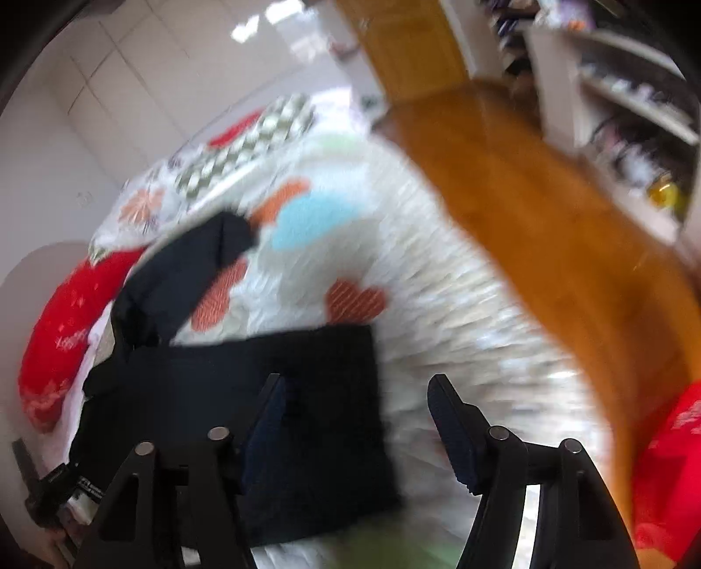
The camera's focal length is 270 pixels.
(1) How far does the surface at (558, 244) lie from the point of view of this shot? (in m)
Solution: 0.665 m
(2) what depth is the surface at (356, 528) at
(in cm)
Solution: 9.5 cm
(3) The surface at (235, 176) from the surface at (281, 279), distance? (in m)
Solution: 0.496 m
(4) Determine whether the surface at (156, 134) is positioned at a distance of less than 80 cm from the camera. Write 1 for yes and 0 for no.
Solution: 0
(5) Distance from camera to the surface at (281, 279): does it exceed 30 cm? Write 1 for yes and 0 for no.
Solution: 0
